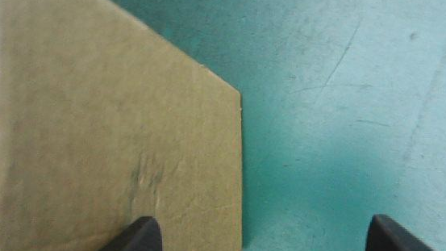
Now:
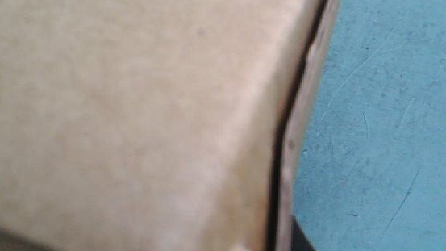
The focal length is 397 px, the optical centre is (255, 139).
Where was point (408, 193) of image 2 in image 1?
[347, 48]
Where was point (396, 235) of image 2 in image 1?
[332, 92]
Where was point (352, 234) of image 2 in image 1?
[290, 96]
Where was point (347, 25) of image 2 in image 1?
out of view
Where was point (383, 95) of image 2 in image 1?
out of view
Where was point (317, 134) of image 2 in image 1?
out of view
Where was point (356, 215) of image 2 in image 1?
[294, 77]
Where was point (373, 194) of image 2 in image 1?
[312, 53]
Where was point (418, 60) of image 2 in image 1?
out of view
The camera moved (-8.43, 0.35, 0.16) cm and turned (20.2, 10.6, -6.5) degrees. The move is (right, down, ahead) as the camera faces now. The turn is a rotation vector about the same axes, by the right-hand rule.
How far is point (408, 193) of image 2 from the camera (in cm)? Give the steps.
Same point in image 1: (347, 48)
Lens distortion: small
Without the rotation = (347, 48) rotated by (-20.2, -10.6, 6.5) degrees = (272, 197)
Shift in x = 272 - 408 = -136 px
Pixels from centre = 272 - 255 = 17 px
Depth = (focal length × move right - pixels from centre × move ahead) / shift = (397 × (-8.43) - 17 × 0.16) / (-136) = (-3346.71 - 2.72) / (-136) = -3349.43 / (-136) = 24.6 cm
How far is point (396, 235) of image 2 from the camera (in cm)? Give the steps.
Same point in image 1: (332, 92)
Lens distortion: small
Without the rotation = (332, 92) rotated by (-20.2, -10.6, 6.5) degrees = (255, 239)
Shift in x = 255 - 396 = -141 px
Pixels from centre = 255 - 255 = 0 px
Depth = (focal length × move right - pixels from centre × move ahead) / shift = (397 × (-8.43) - 0 × 0.16) / (-141) = (-3346.71 - 0) / (-141) = -3346.71 / (-141) = 23.7 cm
